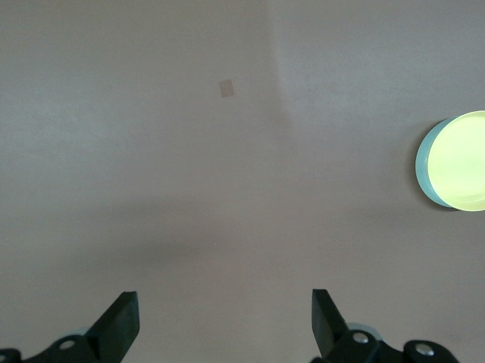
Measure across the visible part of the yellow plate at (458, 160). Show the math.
Actual size ≈ 16.6 cm
Edges: (449, 118), (449, 207)
Size in pixels = 207 - 118 = 89 px
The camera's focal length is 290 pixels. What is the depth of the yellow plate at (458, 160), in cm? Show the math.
Distance from the camera = focal length * actual size / size in pixels = 290 * 16.6 / 89 = 54.1 cm
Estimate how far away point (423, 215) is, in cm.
58.6
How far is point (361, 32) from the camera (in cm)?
53.4
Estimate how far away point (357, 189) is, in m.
0.578
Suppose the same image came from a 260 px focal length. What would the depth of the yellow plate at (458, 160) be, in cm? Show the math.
Distance from the camera = focal length * actual size / size in pixels = 260 * 16.6 / 89 = 48.5 cm
